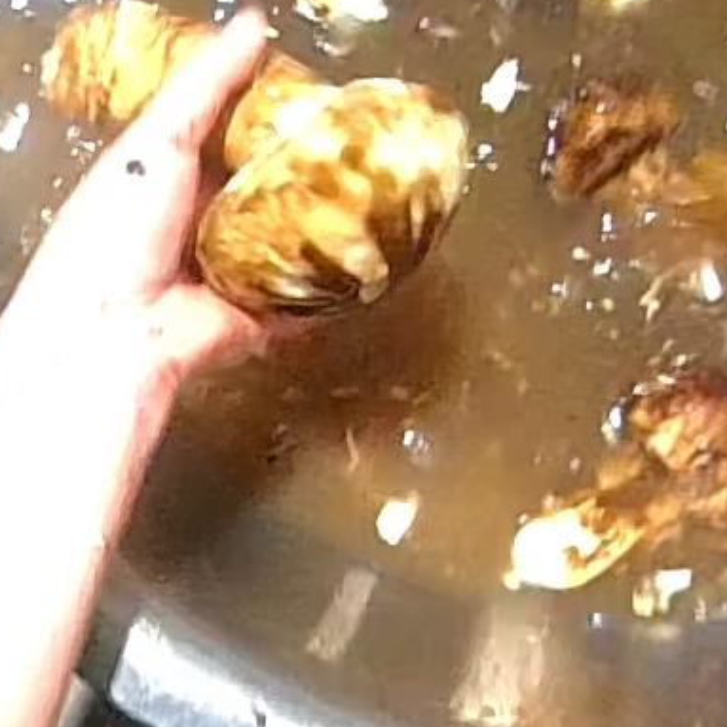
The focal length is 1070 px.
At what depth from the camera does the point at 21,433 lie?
0.955ft

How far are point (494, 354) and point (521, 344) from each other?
0.013 m

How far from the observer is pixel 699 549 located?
50.5 centimetres

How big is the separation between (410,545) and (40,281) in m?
0.240

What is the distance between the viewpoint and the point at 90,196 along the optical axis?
30.3 centimetres

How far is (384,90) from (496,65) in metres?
0.182

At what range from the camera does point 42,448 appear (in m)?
0.291

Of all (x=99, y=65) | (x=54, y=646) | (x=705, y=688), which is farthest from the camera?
(x=705, y=688)

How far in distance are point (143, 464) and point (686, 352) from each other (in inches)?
11.13

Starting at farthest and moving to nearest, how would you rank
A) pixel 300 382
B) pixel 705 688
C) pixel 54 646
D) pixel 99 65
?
pixel 705 688, pixel 300 382, pixel 99 65, pixel 54 646

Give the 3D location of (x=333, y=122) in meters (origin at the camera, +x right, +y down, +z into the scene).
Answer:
(-0.009, -0.069, 0.302)

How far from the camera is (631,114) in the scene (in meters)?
0.469

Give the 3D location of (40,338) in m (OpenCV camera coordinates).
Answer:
(-0.090, -0.007, 0.293)

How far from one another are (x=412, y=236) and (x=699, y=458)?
0.215 meters

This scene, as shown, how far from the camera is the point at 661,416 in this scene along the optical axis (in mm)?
479

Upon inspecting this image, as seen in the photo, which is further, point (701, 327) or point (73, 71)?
point (701, 327)

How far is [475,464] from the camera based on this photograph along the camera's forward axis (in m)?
0.484

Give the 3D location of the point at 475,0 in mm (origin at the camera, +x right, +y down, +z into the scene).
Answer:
(50, -163, 478)

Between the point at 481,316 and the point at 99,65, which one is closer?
the point at 99,65

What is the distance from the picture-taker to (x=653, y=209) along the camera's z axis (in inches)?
19.22

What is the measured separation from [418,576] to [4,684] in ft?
0.774

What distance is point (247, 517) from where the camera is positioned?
0.473 meters

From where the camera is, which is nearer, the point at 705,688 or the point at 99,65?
the point at 99,65
